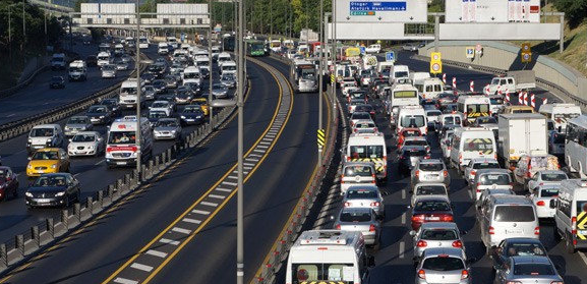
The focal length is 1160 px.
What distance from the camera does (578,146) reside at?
54191 millimetres

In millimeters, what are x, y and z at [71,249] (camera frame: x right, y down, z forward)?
(-7560, 3676, 39508)

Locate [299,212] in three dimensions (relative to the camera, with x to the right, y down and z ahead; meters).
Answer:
(0.22, 2.57, 42.50)

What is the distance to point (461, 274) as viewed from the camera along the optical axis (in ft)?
99.9

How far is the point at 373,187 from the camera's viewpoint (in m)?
45.4

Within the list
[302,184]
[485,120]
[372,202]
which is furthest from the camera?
[485,120]

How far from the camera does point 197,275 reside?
1370 inches

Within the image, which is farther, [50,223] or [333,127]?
[333,127]

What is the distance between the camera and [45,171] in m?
57.4

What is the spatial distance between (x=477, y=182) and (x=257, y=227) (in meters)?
10.3

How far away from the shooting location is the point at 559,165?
57065mm

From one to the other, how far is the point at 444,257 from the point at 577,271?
6590mm

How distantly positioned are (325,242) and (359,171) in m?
23.8

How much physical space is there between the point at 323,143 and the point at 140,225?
1907 cm

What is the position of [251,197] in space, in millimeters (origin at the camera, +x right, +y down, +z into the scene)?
(-1853, 2486, 51524)

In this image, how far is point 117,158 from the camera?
60569 millimetres

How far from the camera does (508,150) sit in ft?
190

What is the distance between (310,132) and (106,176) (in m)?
23.1

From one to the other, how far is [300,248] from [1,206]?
25510 millimetres

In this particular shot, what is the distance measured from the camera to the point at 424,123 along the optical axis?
231ft

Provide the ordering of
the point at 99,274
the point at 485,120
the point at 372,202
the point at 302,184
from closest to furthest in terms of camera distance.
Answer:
the point at 99,274 < the point at 372,202 < the point at 302,184 < the point at 485,120

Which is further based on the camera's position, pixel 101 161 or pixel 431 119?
pixel 431 119
